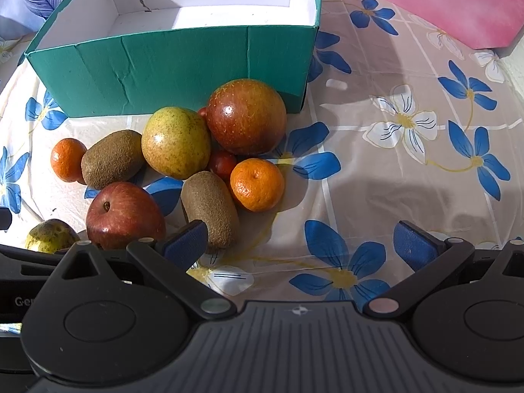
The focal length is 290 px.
Looking at a transparency of this image from the side where it reads correctly, is the dark red apple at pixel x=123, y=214 to the right or left?
Left.

Which side, left or right, should the arm veer to deliberately nudge the dark red apple?
Left.

